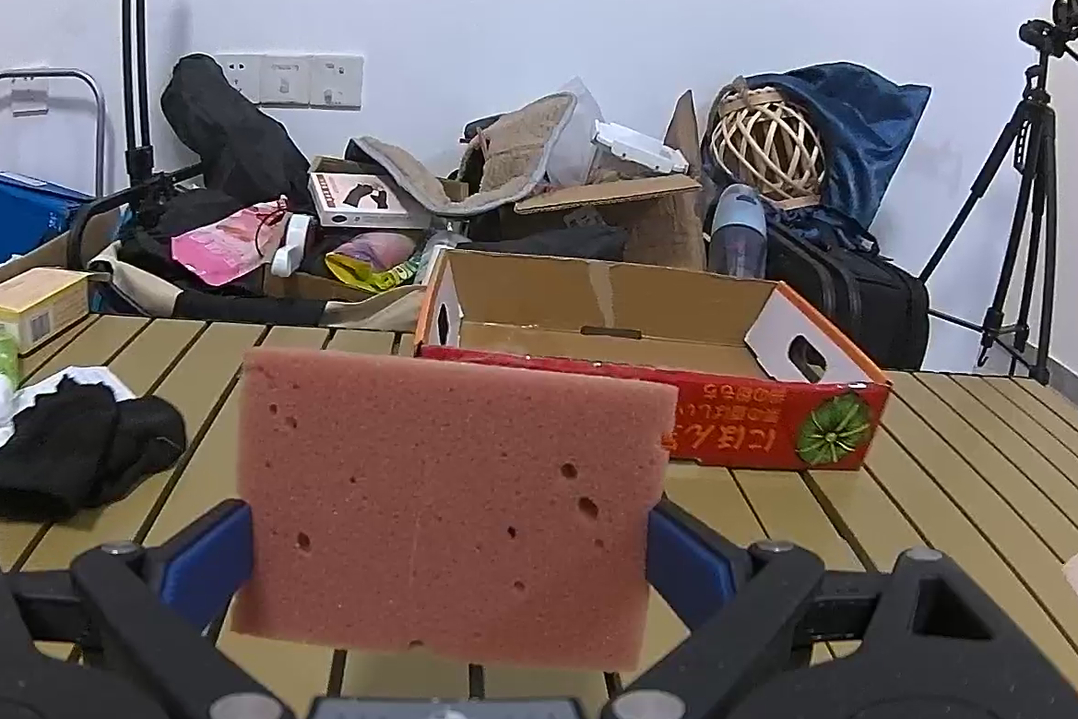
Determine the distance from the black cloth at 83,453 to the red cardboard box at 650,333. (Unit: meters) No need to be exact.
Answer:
0.50 m.
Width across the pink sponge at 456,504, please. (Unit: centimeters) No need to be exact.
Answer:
9 cm.
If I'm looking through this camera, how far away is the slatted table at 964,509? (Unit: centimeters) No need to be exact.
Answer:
39 cm.
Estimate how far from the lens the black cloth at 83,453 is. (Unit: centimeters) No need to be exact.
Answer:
35 cm.
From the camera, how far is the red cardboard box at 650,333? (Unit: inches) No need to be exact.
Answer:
25 in.
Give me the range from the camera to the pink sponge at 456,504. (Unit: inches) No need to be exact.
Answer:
6 in.
